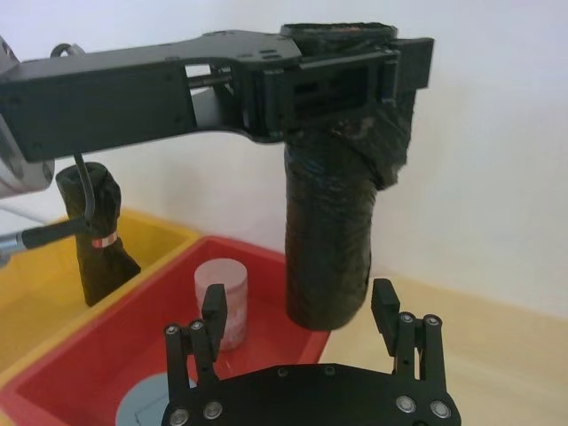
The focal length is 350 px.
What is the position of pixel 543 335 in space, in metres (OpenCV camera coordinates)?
(0.237, 0.113, 0.317)

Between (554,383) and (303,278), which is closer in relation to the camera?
(303,278)

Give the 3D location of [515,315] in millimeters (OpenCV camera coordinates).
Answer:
(214, 95, 321)

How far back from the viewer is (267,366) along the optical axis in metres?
0.338

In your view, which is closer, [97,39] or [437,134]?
[437,134]

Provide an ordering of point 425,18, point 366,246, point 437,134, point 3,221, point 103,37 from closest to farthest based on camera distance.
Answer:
point 366,246 → point 425,18 → point 437,134 → point 103,37 → point 3,221

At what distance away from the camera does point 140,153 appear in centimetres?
42.9

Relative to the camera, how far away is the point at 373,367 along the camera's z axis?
346 mm

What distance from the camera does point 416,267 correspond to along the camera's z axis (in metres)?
0.351

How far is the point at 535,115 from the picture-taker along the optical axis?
0.861 feet

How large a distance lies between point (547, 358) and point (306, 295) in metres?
0.283

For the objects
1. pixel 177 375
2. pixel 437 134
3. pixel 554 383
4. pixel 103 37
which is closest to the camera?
pixel 177 375

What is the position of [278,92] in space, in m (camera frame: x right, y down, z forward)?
(-0.002, -0.041, 0.119)

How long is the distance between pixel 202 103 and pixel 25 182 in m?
0.074

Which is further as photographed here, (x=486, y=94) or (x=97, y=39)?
(x=97, y=39)

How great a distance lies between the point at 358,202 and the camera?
168mm

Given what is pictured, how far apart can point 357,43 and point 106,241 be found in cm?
31.6

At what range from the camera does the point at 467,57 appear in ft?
0.865

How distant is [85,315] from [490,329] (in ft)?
1.208

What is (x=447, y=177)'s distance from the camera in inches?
12.00

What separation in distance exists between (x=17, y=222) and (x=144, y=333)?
0.358 meters

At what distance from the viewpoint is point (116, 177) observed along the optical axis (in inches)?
18.11

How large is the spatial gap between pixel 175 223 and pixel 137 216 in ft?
0.170
